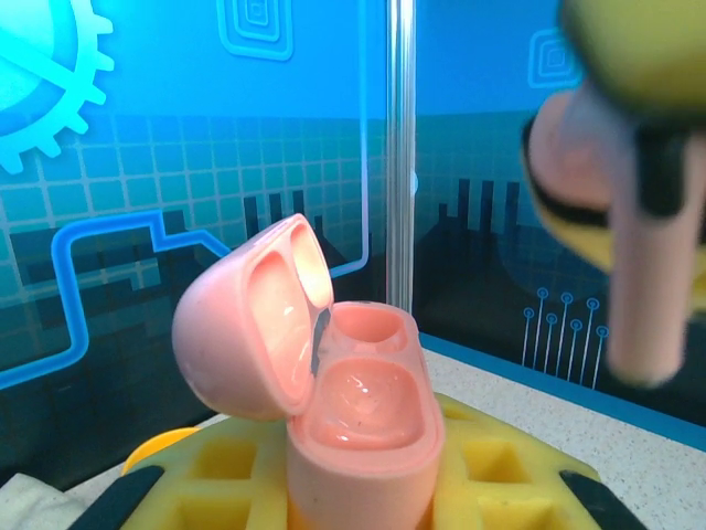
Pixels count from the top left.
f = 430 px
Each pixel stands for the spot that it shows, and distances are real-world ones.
Distance from point (385,91) to point (52,449)? Tell me briefly.
Answer:
Looks like 70.2 centimetres.
Which sits closer to the camera, point (537,76) or point (305,248), in this frame? Tell me briefly.
Answer:
Point (305,248).
From the viewpoint of this shot, is point (385,91) under 60 centimetres away? Return a boolean.
Answer:
False
Find the distance between the open pink case at pixel (359,410) and point (76,69). Tell me briefly.
Answer:
Straight line: 50.6 centimetres.
Depth reading at the open pink case at pixel (359,410)? Tell me briefly.
Answer:
It's 6.5 centimetres away.
Checking: how far is point (52,449) from my camera right now? Tell me briefly.
Answer:
46.6 centimetres.
